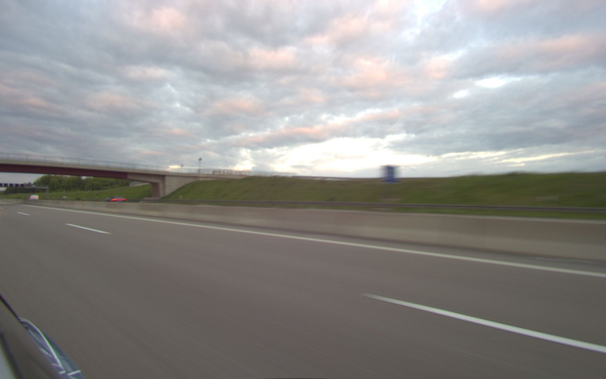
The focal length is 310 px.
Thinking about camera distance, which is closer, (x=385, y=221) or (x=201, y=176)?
(x=385, y=221)

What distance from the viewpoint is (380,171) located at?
107 feet

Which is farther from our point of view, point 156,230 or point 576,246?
point 156,230

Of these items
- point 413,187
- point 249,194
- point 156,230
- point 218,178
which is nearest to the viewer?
point 156,230

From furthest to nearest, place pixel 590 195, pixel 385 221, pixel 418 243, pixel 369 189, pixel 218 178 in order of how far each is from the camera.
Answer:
pixel 218 178 → pixel 369 189 → pixel 590 195 → pixel 385 221 → pixel 418 243

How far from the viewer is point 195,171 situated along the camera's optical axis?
239 ft

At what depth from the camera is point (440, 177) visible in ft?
111

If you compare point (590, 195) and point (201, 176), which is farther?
point (201, 176)

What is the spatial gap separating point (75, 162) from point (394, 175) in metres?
56.7

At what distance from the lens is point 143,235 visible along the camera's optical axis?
11657 mm

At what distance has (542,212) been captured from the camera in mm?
23941

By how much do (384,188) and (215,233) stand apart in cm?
2778

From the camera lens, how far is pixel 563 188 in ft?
83.3

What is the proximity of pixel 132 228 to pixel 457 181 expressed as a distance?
96.4 ft

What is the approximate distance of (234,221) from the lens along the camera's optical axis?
1473 centimetres

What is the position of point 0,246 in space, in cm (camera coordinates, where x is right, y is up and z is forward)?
(-867, -165, 916)

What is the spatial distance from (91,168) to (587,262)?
69.7 meters

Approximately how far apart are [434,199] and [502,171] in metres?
6.81

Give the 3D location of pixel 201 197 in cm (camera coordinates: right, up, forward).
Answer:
(-1851, -163, 6026)

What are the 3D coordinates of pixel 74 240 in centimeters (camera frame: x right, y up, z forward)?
(-745, -169, 1046)

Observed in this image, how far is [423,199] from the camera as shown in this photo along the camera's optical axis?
3118cm

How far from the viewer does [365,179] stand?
157 ft

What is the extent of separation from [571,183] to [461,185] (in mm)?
8050
